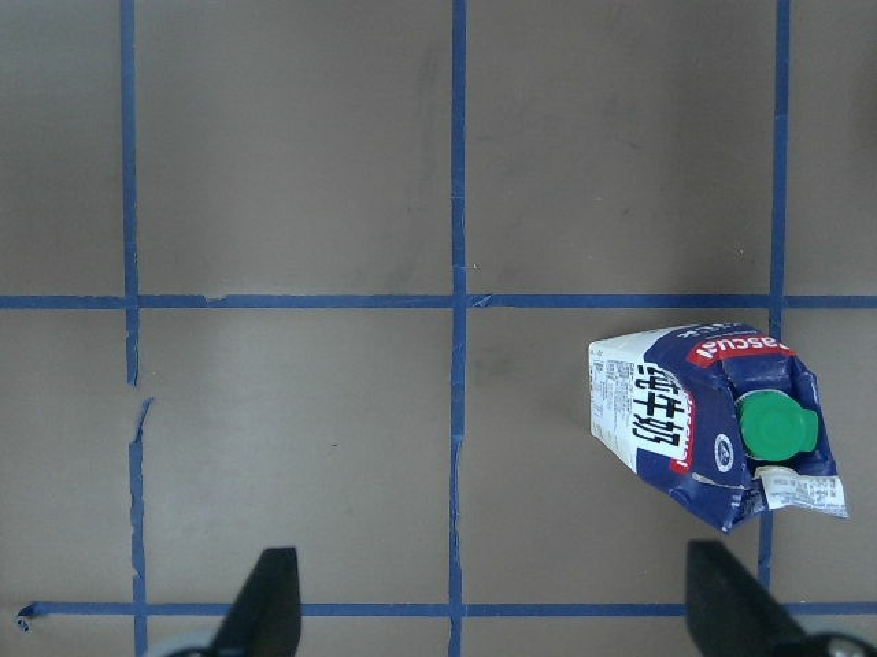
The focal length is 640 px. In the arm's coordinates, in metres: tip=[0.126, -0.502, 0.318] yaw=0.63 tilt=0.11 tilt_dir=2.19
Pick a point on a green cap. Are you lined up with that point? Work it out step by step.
Green cap: at (781, 430)
Where the gripper would land: (458, 403)
Offset right in the picture ≈ 0.143 m
Offset up in the picture ≈ 0.008 m (measured parallel to the ground, though from here the point appears below the landing spot)
Picture right, in the arm's axes = (cos(yaw), sin(yaw)) = (cos(0.63), sin(0.63)) = (0.808, 0.589)
Picture up, in the arm's axes = (-sin(yaw), cos(yaw)) = (-0.589, 0.808)
Move = offset right × picture right + offset up × picture up = 0.143 × (0.808, 0.589) + 0.008 × (-0.589, 0.808) = (0.111, 0.091) m
Target = tip + move = (0.126, -0.502) + (0.111, 0.091) = (0.237, -0.411) m
Length of the move = √(0.111² + 0.091²) = 0.144 m
Lined up (within 0.02 m)? 0.144 ≥ 0.02, so no
